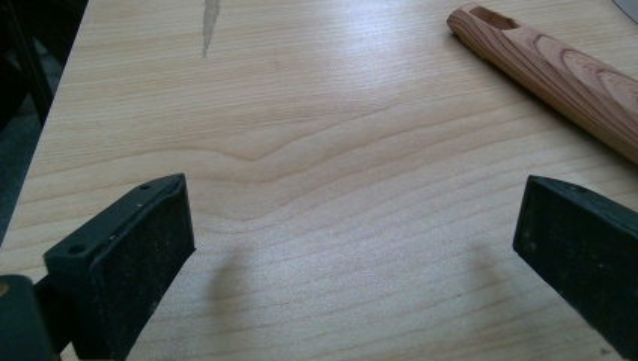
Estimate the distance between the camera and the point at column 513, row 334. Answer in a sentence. Seen from the camera, the point at column 513, row 334 lies at a depth of 0.090 m.
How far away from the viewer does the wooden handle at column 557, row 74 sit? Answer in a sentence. From where the picture was taken, the wooden handle at column 557, row 74 is about 0.119 m away.
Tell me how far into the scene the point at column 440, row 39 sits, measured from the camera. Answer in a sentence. The range from the camera to the point at column 440, row 39 is 0.154 m.
